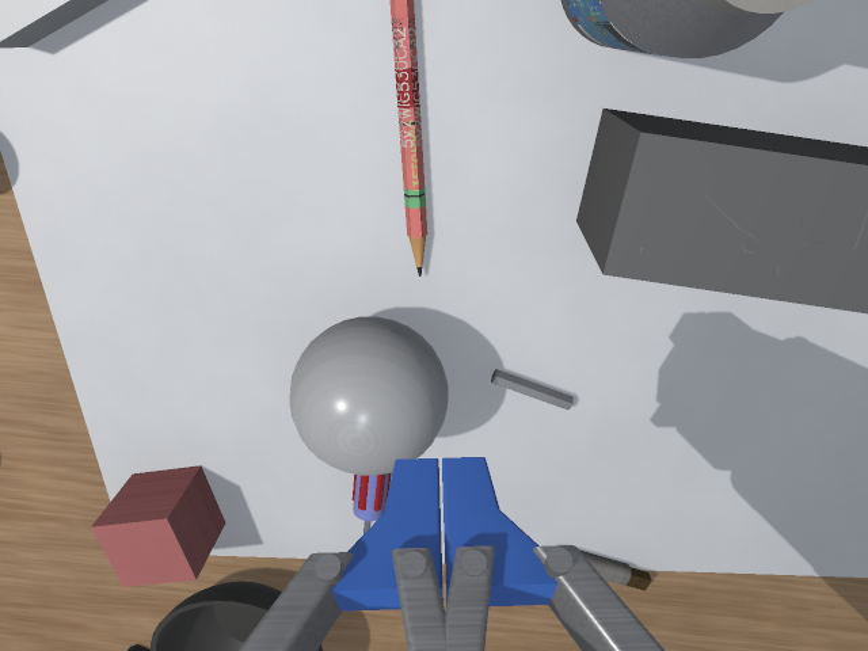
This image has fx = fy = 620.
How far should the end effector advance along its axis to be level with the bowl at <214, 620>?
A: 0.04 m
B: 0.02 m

A: 0.04 m

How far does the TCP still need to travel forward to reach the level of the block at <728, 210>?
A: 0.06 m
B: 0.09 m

B: 0.09 m

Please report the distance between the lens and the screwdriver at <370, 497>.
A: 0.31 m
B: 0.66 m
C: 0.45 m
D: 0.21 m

A: 0.31 m

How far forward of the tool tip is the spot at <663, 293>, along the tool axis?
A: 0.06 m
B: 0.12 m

B: 0.12 m

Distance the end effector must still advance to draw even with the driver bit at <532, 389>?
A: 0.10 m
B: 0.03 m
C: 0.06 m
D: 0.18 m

A: 0.10 m

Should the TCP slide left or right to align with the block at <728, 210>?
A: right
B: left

A: right

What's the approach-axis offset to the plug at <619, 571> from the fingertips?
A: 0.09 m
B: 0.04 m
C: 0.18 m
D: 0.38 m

B: 0.04 m

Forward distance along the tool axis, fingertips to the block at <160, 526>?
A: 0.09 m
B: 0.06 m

B: 0.06 m

